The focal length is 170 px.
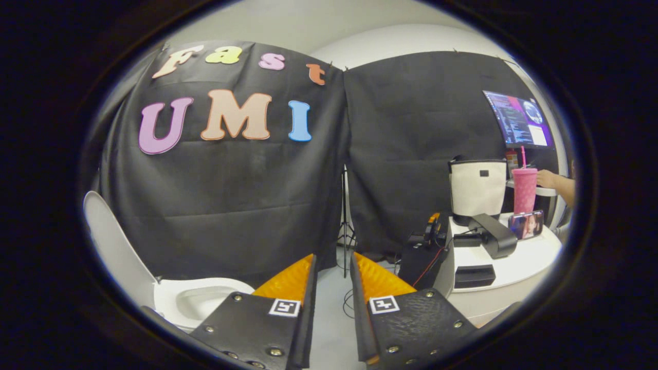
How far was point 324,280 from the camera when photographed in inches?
40.04

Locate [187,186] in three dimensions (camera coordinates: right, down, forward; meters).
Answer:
(-0.668, -0.026, 0.563)

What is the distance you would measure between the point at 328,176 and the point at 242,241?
0.711 m

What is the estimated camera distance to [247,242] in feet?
2.435

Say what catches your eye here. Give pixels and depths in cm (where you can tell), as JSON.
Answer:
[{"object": "white counter", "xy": [519, 259]}, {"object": "tripod stand", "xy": [344, 221], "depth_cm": 123.5}, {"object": "pink tumbler", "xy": [525, 189]}, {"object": "monitor", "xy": [519, 119]}, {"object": "bag", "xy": [477, 189]}]

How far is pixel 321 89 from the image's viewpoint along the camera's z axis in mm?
1139

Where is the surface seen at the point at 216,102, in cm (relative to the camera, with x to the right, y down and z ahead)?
(-59.6, -52.6, 58.2)

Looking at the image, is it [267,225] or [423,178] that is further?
[423,178]

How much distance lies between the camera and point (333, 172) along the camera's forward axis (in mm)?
1179

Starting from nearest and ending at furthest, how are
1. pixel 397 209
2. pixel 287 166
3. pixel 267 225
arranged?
1. pixel 267 225
2. pixel 287 166
3. pixel 397 209

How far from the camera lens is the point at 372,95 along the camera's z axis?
3.988 ft

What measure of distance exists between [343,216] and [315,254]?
0.380m

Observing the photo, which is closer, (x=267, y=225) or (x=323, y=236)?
(x=267, y=225)

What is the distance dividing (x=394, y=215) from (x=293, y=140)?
873mm

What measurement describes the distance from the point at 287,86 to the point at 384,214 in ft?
4.034

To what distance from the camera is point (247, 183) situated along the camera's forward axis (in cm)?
77.6

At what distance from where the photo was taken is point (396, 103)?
110.2 centimetres

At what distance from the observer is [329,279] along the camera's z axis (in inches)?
40.50
